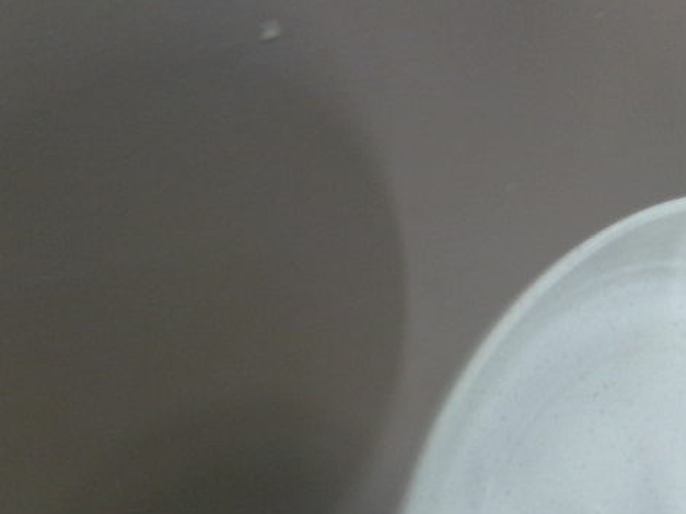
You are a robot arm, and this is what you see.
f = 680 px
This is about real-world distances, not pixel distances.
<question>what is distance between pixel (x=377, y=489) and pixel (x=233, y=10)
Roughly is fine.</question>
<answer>~8 inches</answer>
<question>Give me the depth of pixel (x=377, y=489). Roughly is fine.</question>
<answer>~12 inches</answer>
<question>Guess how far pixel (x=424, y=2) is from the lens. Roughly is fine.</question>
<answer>~12 inches</answer>
